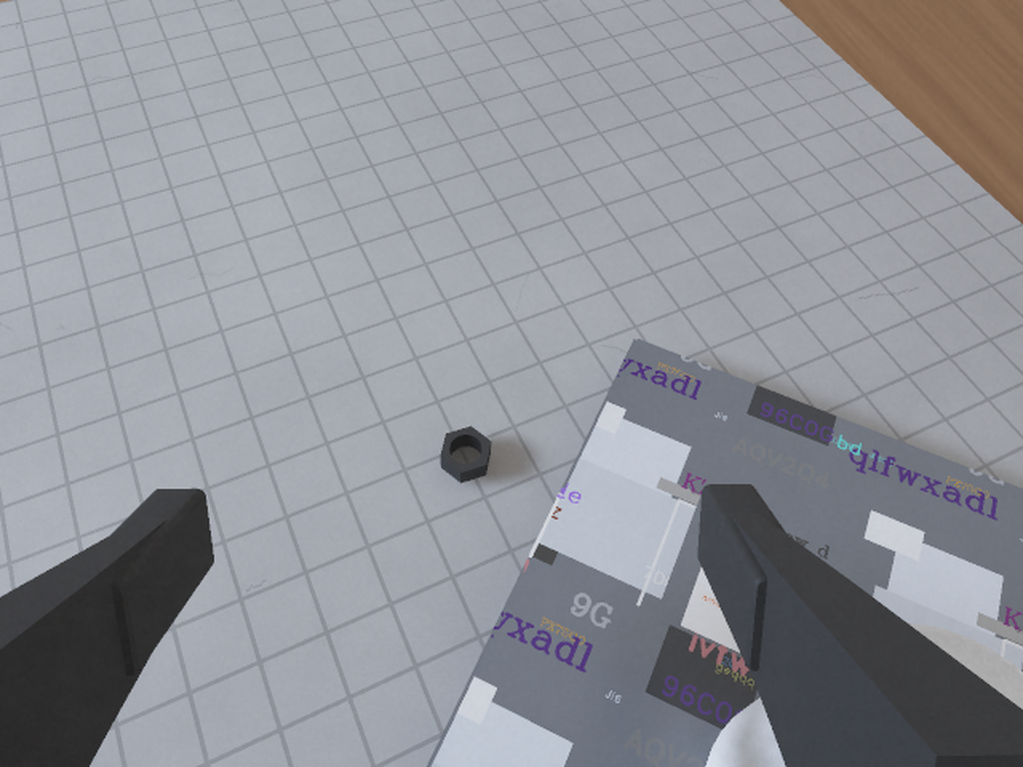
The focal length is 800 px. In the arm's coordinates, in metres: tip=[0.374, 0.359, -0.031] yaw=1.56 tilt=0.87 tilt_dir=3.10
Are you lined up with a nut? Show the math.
Nut: at (461, 441)
Where the gripper would land, going straight down: (461, 630)
Error right in the image ≈ -0.001 m
Error up in the image ≈ 0.051 m
Image right, in the arm's axes = (cos(yaw), sin(yaw)) = (cos(1.56), sin(1.56)) = (0.011, 1.000)
Image up, in the arm's axes = (-sin(yaw), cos(yaw)) = (-1.000, 0.011)
Move = error right * image right + error up * image up = -0.001 * (0.011, 1.000) + 0.051 * (-1.000, 0.011) = (-0.051, 0.000) m
Goal = tip + move = (0.374, 0.359) + (-0.051, 0.000) = (0.323, 0.359) m
Distance to move = sqrt((-0.051)^2 + 0.000^2) = 0.051 m
Lined up (within 0.02 m)? 0.051 >= 0.02, so no
